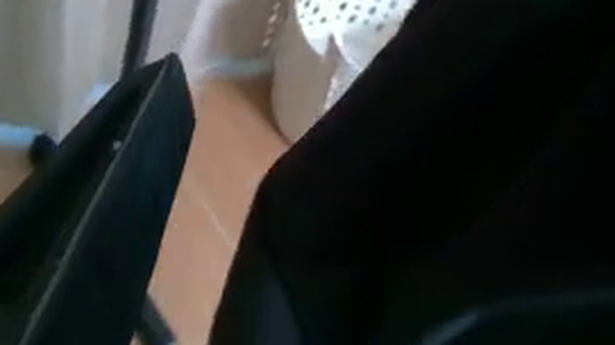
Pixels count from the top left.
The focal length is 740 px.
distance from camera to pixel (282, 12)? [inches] 53.0 inches
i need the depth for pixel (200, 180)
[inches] 52.2 inches
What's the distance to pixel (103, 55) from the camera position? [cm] 127.2 centimetres
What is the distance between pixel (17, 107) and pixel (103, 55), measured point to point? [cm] 15.5 centimetres
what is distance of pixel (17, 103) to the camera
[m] 1.216 metres
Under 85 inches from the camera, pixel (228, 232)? Yes
